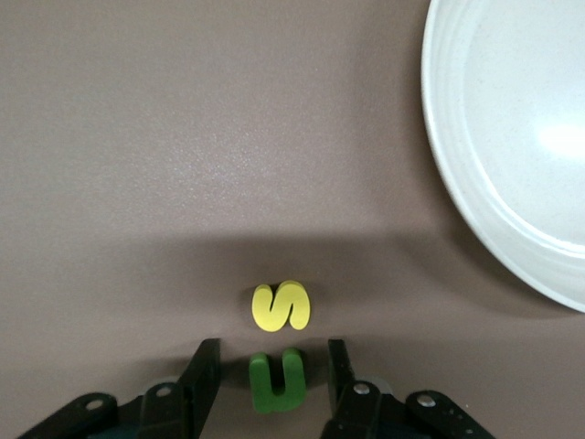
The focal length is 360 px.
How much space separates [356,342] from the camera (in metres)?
0.160

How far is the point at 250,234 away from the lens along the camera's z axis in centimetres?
15.5

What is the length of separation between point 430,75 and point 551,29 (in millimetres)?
75

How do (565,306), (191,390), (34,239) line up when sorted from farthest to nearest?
(565,306) > (34,239) > (191,390)

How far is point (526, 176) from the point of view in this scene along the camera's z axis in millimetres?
161

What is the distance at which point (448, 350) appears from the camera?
16.3 centimetres

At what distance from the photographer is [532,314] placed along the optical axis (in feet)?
0.545

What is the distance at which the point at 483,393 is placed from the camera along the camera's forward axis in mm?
165

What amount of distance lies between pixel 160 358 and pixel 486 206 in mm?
154

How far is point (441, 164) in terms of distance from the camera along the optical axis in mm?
135

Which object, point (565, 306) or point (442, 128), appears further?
point (565, 306)

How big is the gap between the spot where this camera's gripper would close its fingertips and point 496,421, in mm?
110

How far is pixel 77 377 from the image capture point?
0.150 metres

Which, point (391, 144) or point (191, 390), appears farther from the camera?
point (391, 144)

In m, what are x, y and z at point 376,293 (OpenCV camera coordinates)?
(0.036, 0.031, 0.160)

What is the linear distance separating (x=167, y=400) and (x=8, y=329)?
0.294 ft

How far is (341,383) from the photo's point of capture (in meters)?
0.121

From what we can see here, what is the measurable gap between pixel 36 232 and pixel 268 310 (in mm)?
103

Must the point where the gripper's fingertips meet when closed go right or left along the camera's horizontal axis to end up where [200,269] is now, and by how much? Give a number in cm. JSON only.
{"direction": "left", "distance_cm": 3.1}

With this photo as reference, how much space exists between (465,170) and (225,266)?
110 mm

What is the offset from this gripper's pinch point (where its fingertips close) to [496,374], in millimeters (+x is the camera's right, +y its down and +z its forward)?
(105, 9, 1)

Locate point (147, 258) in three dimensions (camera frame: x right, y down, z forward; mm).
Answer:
(-63, 15, 151)

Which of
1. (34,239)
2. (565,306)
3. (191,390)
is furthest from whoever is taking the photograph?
(565,306)

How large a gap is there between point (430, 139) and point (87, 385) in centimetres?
17.4

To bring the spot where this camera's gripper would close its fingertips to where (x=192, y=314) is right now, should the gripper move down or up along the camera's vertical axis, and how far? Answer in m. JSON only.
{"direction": "up", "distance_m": 0.023}

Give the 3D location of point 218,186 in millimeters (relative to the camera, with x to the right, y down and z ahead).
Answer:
(-33, -16, 153)
